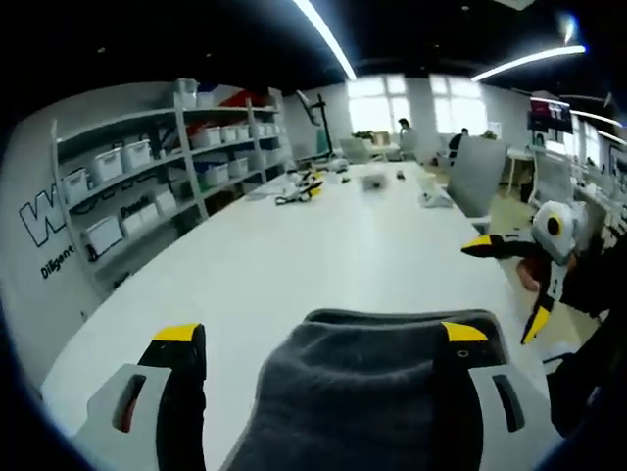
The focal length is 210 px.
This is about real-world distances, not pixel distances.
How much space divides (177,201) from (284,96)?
14.852 ft

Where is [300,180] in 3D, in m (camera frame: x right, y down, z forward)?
(-0.098, -0.322, 1.182)

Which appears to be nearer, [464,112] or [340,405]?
[340,405]

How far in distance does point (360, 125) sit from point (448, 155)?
8.041 ft

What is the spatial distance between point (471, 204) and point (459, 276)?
694mm

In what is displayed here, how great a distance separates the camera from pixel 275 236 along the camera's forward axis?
26.51 inches

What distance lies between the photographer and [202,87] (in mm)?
2584

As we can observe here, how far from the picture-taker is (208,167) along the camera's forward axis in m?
3.007

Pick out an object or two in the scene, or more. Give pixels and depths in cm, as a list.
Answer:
- towel [382,392]: 18.9 cm

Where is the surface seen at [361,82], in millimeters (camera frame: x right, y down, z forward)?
(1211, -4100, 4415)

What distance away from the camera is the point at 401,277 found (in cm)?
39.6

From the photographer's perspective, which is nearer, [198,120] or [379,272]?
[379,272]

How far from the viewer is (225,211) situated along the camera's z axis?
1099 mm

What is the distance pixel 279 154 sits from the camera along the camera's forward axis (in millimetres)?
4243

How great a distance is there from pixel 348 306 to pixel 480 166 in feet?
3.145

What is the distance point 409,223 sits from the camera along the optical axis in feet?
1.948

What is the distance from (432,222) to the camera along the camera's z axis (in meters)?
0.571

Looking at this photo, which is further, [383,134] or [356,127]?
[356,127]
